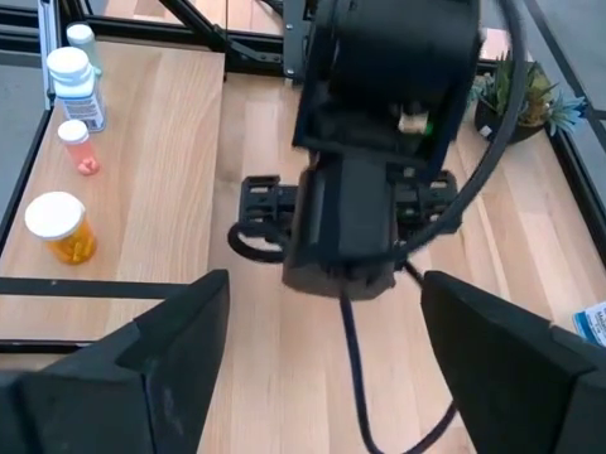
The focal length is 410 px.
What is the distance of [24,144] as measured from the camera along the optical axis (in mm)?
1499

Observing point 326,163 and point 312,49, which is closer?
point 312,49

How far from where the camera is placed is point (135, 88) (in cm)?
50.7

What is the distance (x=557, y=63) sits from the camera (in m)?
2.236

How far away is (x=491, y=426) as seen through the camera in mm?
79

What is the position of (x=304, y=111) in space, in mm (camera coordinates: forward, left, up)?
(209, -1, 60)

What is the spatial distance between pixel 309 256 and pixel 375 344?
281 mm

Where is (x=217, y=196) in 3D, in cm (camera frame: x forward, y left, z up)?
(50.4, 10.7, 3.9)

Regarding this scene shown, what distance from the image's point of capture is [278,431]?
0.387 meters

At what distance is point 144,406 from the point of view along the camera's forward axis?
6.0 centimetres

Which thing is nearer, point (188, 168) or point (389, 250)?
point (389, 250)

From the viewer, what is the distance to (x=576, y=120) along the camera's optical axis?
0.565m

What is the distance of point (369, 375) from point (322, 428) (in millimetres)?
72

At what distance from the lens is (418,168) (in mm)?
216

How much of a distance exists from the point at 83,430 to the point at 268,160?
0.512m

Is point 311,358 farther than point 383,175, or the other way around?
point 311,358

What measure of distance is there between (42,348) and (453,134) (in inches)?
15.19

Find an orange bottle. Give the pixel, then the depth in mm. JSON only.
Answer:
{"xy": [59, 227], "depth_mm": 330}
